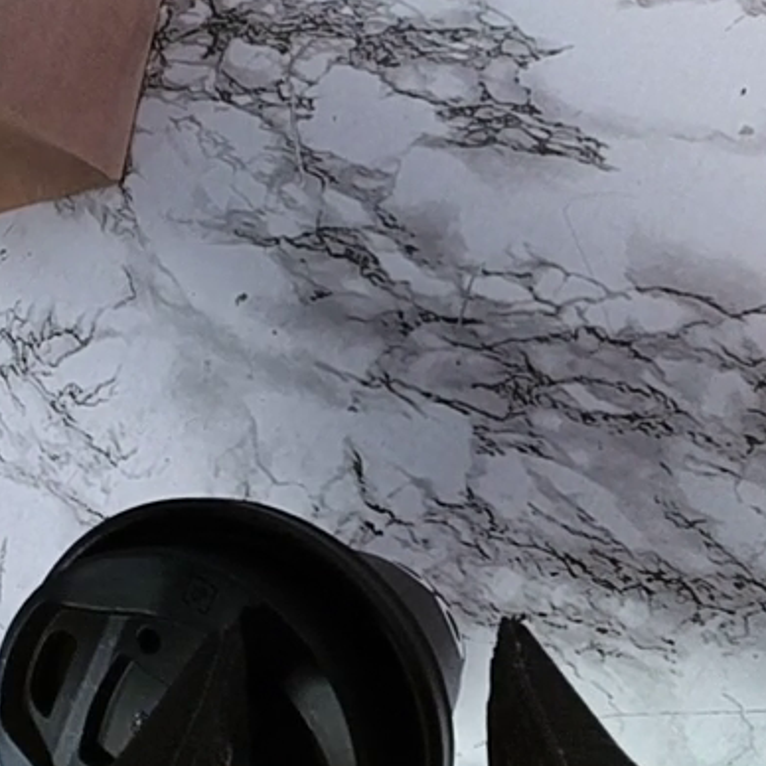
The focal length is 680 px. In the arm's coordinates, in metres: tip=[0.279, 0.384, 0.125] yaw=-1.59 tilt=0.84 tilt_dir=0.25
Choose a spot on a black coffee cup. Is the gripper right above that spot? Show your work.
Black coffee cup: at (352, 646)
Going straight down, the gripper lands at: (368, 661)
Offset right in the picture ≈ -0.002 m
Offset up in the picture ≈ 0.002 m
Picture right, in the arm's axes = (cos(yaw), sin(yaw)) = (cos(-1.59), sin(-1.59)) = (-0.019, -1.000)
Picture up, in the arm's axes = (-sin(yaw), cos(yaw)) = (1.000, -0.019)
Move = offset right × picture right + offset up × picture up = -0.002 × (-0.019, -1.000) + 0.002 × (1.000, -0.019) = (0.002, 0.002) m
Target = tip + move = (0.279, 0.384) + (0.002, 0.002) = (0.281, 0.386) m
Distance to move = √(0.002² + 0.002²) = 0.003 m
Lined up (within 0.02 m)? 0.003 < 0.02, so yes
